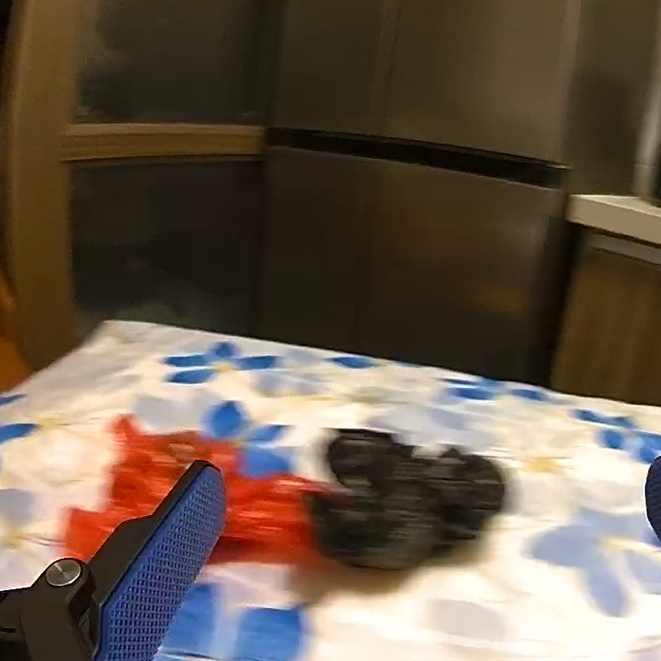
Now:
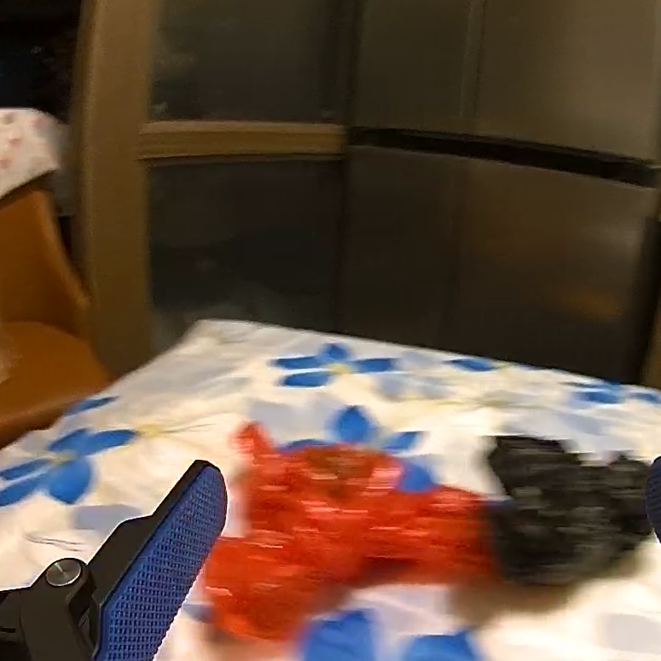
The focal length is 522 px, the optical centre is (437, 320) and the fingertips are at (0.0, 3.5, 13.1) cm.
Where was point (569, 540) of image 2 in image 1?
[384, 526]
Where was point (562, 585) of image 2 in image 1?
[393, 569]
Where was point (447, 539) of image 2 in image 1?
[279, 521]
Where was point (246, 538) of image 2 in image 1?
[104, 512]
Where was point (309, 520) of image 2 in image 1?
[151, 498]
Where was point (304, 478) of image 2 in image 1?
[149, 461]
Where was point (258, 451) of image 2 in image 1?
[129, 440]
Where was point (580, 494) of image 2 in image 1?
[399, 483]
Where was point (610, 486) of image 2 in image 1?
[429, 477]
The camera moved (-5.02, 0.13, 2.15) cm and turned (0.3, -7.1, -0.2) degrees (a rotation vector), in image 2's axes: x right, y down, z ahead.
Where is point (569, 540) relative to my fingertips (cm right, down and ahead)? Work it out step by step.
Same point in image 1: (384, 526)
Lens distortion: too large to triangulate
Estimated depth ≈ 19.4 cm
Right of the camera ≈ 5.4 cm
Down from the camera ≈ 9.0 cm
From the fingertips = (right, down, depth) - fingertips = (5.4, 9.0, 19.4) - (0.0, 3.5, 13.1) = (5.4, 5.5, 6.3) cm
Would closing now pinch that exact spot? no
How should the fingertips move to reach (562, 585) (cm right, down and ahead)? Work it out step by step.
Same point in image 1: (393, 569)
Lens distortion: too large to triangulate
Estimated depth ≈ 22.3 cm
Right of the camera ≈ 6.0 cm
Down from the camera ≈ 12.8 cm
From the fingertips = (right, down, depth) - fingertips = (6.0, 12.8, 22.3) - (0.0, 3.5, 13.1) = (6.0, 9.3, 9.2) cm
Would closing now pinch that exact spot? no
